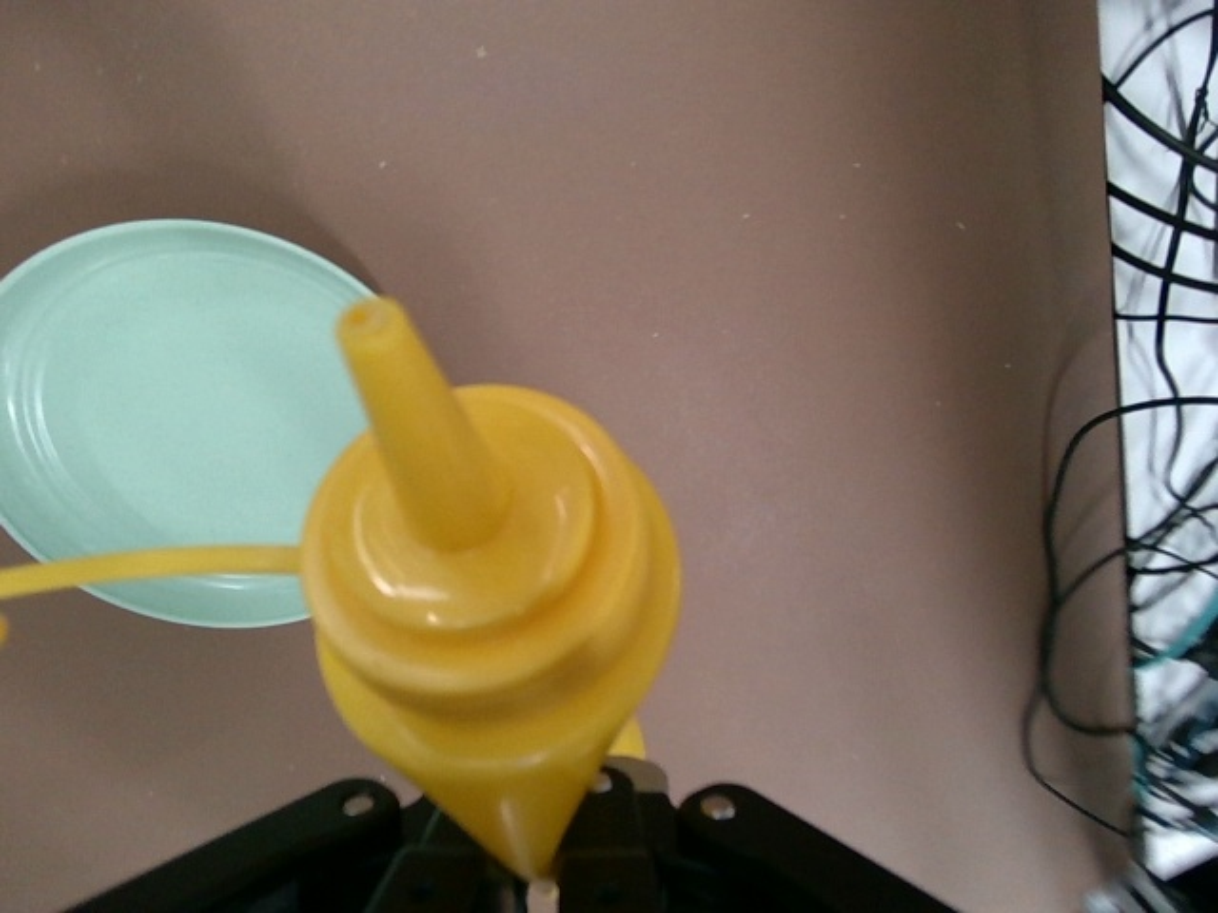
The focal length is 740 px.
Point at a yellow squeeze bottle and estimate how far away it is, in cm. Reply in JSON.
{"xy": [486, 571], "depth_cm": 8.6}
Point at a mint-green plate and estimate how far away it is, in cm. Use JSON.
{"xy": [153, 419], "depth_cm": 33.4}
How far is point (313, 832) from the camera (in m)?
0.10
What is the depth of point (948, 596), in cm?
52.0
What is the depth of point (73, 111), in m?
0.28
